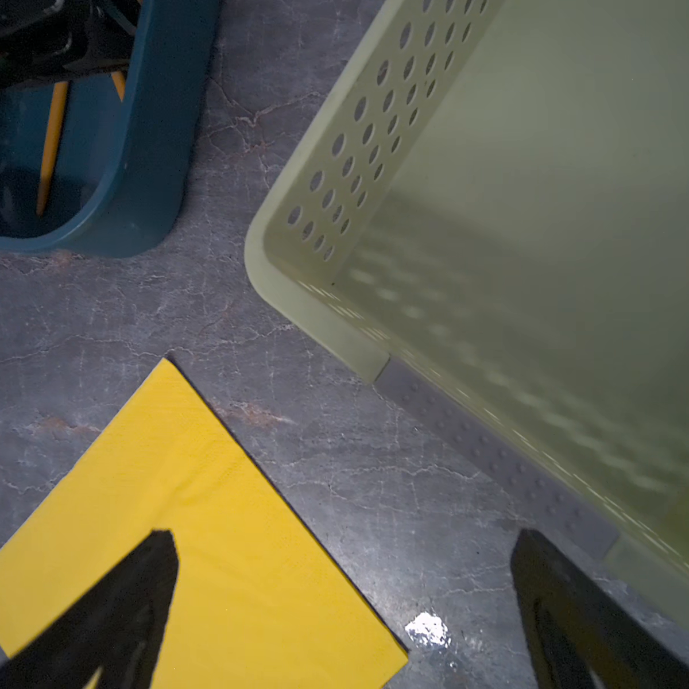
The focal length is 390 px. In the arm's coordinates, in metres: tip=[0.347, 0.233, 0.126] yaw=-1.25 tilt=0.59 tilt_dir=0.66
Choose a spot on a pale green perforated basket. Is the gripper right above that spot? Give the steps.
Pale green perforated basket: at (572, 213)
Going straight down, the gripper lands at: (385, 453)
Error right in the picture ~ 0.093 m
Error up in the picture ~ 0.113 m
Picture right, in the arm's axes = (cos(yaw), sin(yaw)) = (cos(-1.25), sin(-1.25)) = (0.315, -0.949)
Picture up, in the arm's axes = (-sin(yaw), cos(yaw)) = (0.949, 0.315)
Move = error right * picture right + error up * picture up = 0.093 * (0.315, -0.949) + 0.113 * (0.949, 0.315) = (0.137, -0.053) m
Target = tip + move = (0.347, 0.233) + (0.137, -0.053) = (0.484, 0.180) m
Length of the move = sqrt(0.137**2 + (-0.053)**2) = 0.147 m
Lined up (within 0.02 m)? 0.147 >= 0.02, so no
